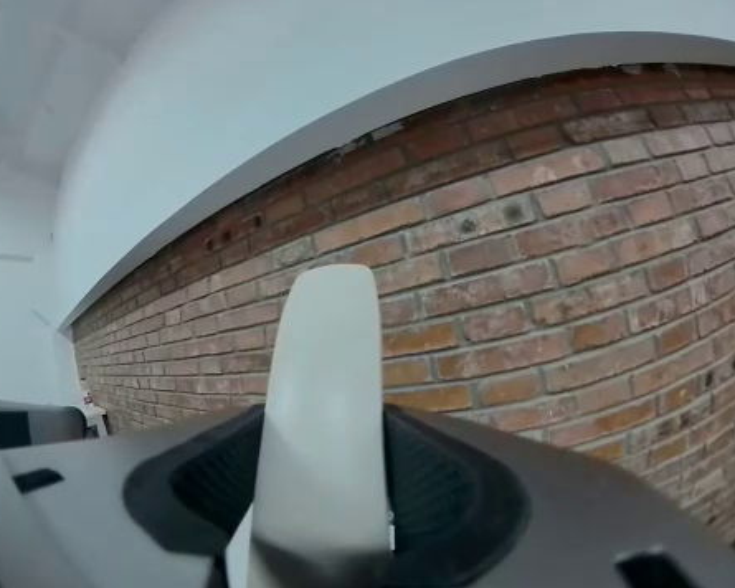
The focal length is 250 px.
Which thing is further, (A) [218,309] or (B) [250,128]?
(A) [218,309]

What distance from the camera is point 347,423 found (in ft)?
0.278

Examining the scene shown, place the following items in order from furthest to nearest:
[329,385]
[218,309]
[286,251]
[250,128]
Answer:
[218,309]
[286,251]
[250,128]
[329,385]

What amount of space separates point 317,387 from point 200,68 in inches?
35.85

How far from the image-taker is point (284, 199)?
0.554 metres

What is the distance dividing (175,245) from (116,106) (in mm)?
1049

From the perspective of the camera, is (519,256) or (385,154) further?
(385,154)

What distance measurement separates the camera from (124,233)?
0.586 meters

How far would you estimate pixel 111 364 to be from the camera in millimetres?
942

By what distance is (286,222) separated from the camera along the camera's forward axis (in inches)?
21.77

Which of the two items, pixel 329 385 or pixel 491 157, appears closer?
pixel 329 385

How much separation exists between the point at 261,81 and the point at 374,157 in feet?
0.976

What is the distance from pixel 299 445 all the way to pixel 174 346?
0.912 m

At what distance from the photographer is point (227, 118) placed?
1.390 feet

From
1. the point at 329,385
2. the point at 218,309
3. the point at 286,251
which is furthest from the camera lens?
the point at 218,309

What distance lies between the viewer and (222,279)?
2.040 feet

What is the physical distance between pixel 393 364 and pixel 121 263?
976 mm

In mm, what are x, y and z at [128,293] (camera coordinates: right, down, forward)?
(-1101, 8, 837)

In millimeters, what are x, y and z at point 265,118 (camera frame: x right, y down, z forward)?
(-188, -345, 393)

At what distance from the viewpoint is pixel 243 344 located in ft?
1.964

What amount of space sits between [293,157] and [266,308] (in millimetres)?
353

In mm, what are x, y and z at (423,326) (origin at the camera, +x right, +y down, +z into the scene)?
(105, 60, 465)

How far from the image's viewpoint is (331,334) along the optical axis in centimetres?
10.6
